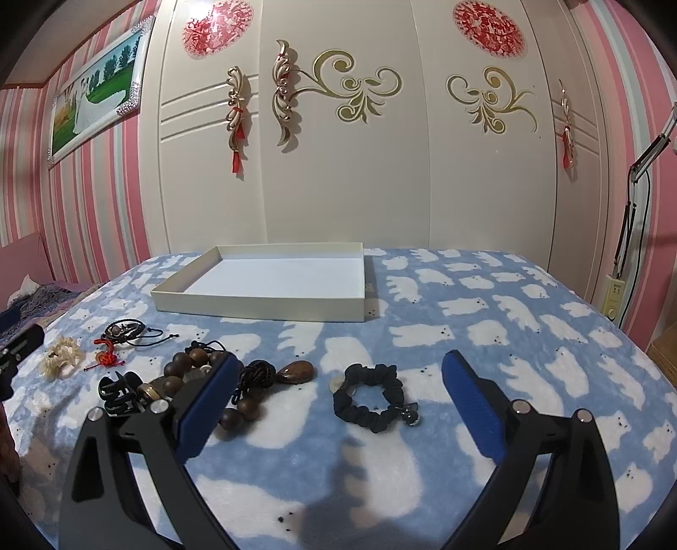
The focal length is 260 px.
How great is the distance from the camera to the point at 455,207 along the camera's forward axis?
58.5 cm

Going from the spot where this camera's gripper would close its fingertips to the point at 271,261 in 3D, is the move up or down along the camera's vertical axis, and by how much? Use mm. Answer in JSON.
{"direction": "up", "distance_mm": 70}

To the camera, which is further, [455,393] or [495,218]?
[495,218]

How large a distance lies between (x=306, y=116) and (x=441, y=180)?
354mm

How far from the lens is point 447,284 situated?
40.1cm

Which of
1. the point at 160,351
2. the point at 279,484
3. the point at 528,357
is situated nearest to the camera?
the point at 279,484

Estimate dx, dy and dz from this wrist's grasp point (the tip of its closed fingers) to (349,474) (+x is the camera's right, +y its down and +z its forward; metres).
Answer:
(0.006, 0.094, 0.007)

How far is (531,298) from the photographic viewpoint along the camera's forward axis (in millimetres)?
334

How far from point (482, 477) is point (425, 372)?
0.394 feet

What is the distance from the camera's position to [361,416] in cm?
17.3

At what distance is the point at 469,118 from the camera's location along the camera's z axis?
0.496 metres

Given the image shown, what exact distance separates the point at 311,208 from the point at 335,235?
0.087 meters

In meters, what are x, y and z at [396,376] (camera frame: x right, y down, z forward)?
(0.049, 0.085, 0.209)

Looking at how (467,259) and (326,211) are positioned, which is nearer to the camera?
(467,259)

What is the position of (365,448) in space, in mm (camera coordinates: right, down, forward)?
(19, 122, 156)

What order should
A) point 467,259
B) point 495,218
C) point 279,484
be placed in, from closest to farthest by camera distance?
point 279,484 → point 467,259 → point 495,218

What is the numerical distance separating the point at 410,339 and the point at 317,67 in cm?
60.8

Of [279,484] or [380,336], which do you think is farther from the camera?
[380,336]

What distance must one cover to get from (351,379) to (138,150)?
82.5 cm

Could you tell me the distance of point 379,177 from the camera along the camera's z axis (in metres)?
0.565

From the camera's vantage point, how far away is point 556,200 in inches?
21.21

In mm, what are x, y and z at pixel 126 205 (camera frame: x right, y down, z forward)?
(-1311, -444, 1158)

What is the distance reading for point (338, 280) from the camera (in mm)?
434

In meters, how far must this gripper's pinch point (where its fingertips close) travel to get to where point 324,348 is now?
0.148

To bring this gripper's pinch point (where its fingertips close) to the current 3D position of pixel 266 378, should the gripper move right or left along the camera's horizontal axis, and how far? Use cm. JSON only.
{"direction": "left", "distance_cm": 6.4}

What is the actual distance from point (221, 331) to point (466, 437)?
0.289 meters

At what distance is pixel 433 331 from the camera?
0.948 feet
